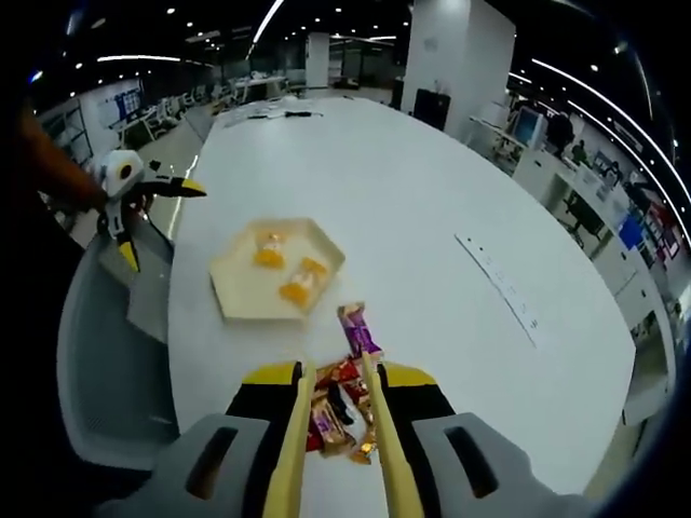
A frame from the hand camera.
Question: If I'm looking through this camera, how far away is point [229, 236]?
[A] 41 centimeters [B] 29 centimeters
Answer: [A] 41 centimeters

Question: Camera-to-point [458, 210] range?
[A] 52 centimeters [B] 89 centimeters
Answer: [A] 52 centimeters

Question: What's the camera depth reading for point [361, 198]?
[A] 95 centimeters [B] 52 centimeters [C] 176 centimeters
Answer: [B] 52 centimeters

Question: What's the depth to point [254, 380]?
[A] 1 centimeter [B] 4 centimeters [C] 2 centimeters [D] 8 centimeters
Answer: [D] 8 centimeters

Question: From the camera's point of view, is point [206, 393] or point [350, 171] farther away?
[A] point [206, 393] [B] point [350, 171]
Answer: [B] point [350, 171]

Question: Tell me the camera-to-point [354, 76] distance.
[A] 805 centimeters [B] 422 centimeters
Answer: [B] 422 centimeters

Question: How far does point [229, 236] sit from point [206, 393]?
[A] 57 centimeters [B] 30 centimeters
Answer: [B] 30 centimeters

